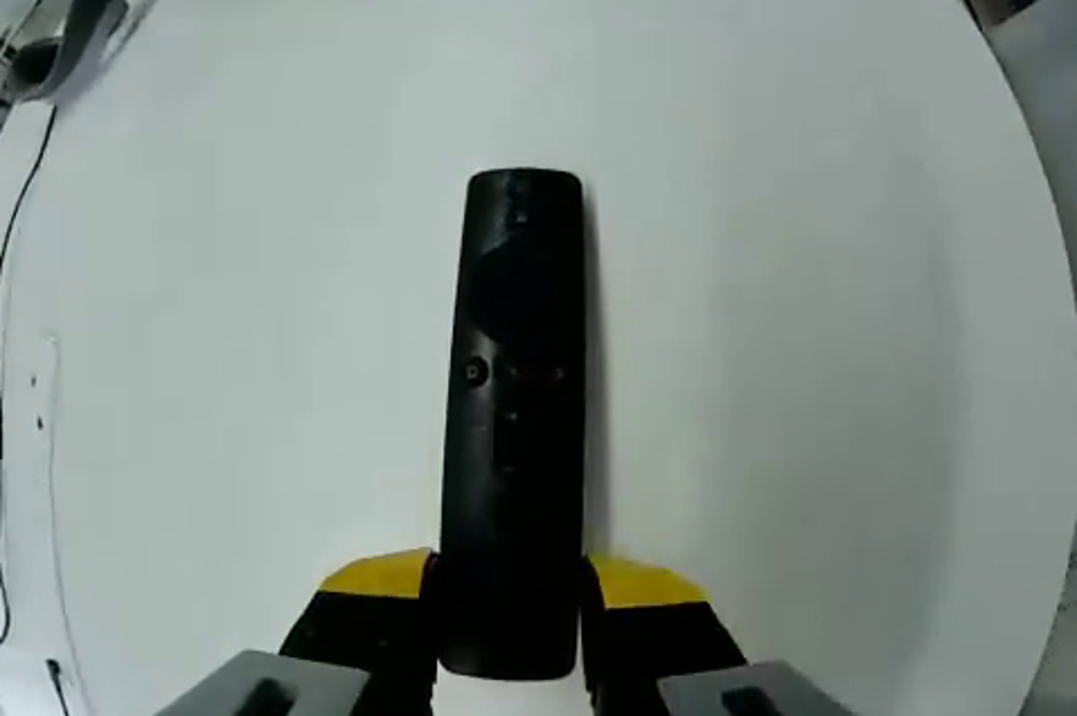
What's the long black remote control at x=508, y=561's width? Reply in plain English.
It measures about 0.035m.
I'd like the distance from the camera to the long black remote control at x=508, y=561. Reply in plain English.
Roughly 0.105m.
